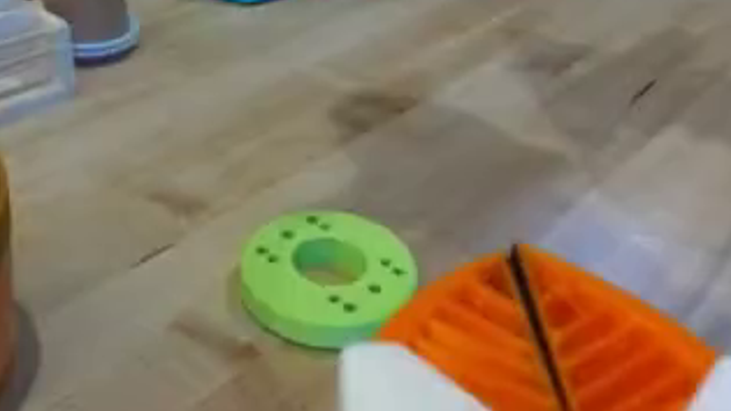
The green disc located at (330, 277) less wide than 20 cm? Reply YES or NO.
YES

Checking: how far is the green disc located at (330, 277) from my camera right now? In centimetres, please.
43.1 cm

